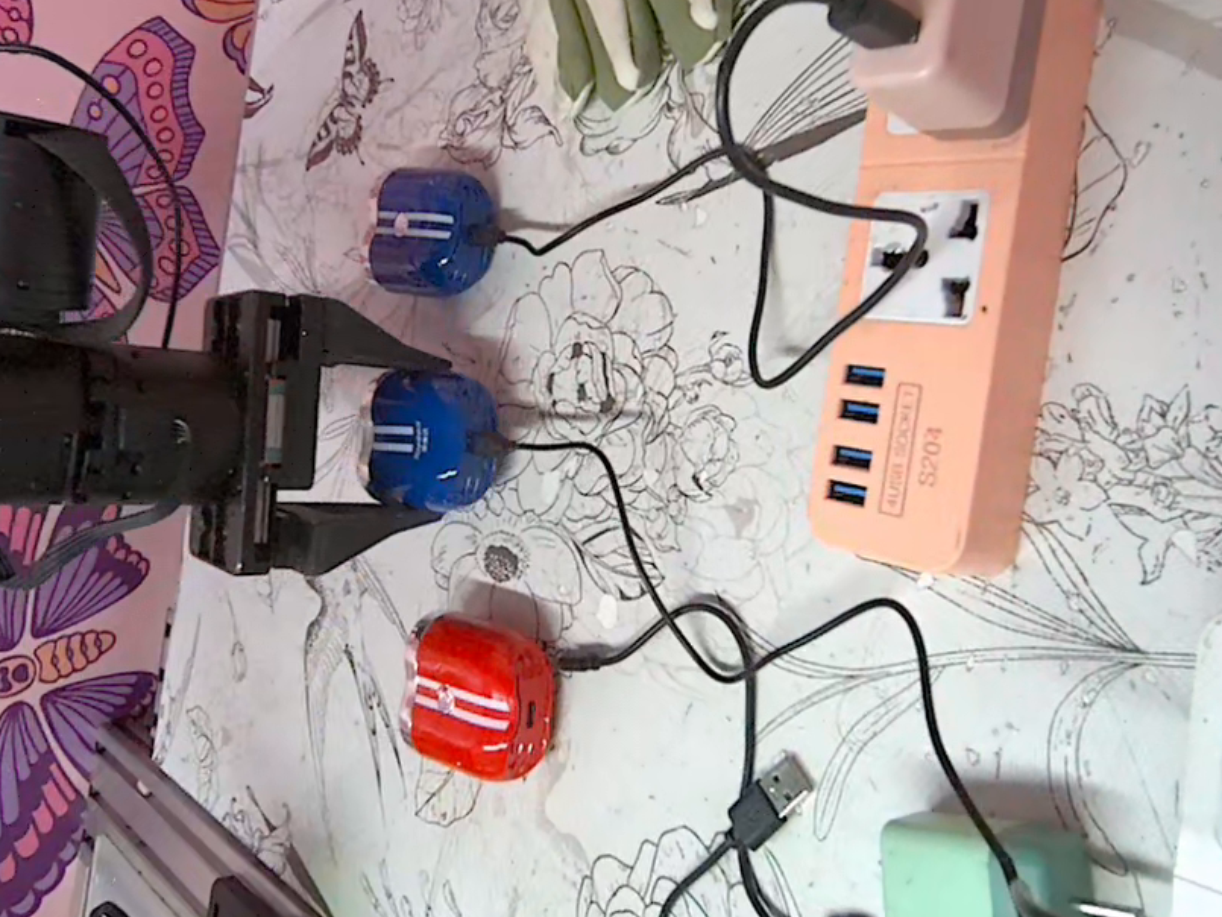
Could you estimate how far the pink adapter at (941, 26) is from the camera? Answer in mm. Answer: 233 millimeters
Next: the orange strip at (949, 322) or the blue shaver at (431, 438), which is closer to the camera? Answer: the orange strip
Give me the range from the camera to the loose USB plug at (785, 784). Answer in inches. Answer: 12.8 inches
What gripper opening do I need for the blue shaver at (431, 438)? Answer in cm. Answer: 6.1 centimeters
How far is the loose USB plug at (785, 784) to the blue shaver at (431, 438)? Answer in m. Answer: 0.191 meters
